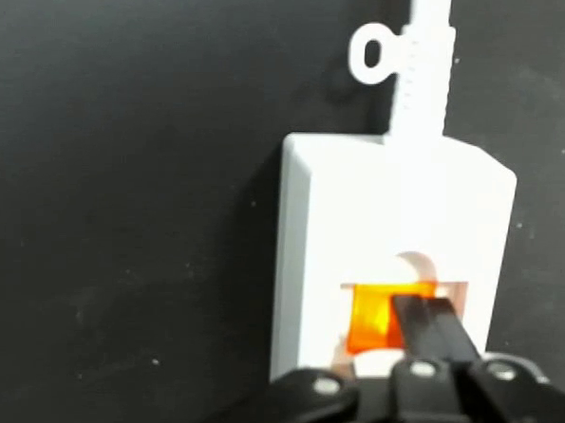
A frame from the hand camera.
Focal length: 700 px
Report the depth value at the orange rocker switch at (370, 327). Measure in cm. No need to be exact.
17 cm

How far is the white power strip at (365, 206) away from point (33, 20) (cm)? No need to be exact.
9 cm

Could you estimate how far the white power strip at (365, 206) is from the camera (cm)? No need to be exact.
16 cm

